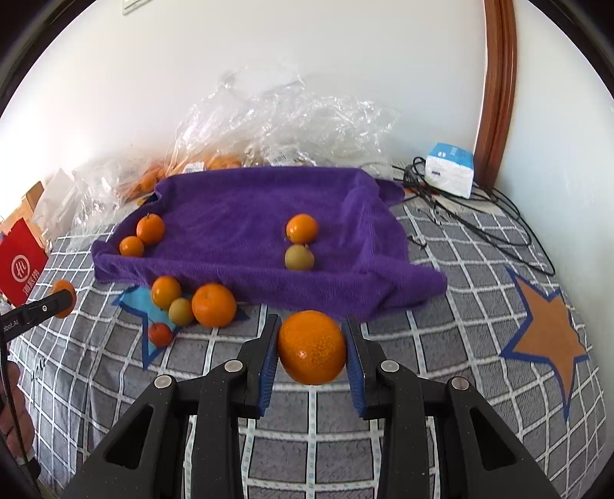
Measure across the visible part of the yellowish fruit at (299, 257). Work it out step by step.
Actual size ≈ 2.6 cm
Edges: (284, 257), (314, 257)
Size in the image = 314 − 284 = 30 px
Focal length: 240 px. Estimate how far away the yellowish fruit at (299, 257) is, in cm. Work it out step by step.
Depth = focal length × actual size / size in the image = 240 × 2.6 / 30 = 20.8 cm
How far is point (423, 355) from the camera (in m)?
0.162
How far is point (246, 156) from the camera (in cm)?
39.7
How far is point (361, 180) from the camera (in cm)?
29.7
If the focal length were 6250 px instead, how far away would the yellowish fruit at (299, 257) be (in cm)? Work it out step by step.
Depth = focal length × actual size / size in the image = 6250 × 2.6 / 30 = 541.7 cm
